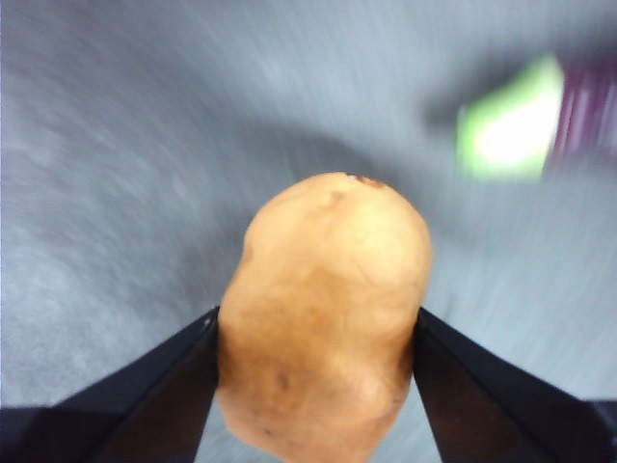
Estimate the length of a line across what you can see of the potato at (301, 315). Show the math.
Real span ≈ 5.1 cm
Edge pixels: (222, 301), (411, 335)
Apparent span = √((411 − 222)² + (335 − 301)²) = 192 px
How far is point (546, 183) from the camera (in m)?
0.165
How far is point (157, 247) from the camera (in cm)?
19.0
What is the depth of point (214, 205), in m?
0.184
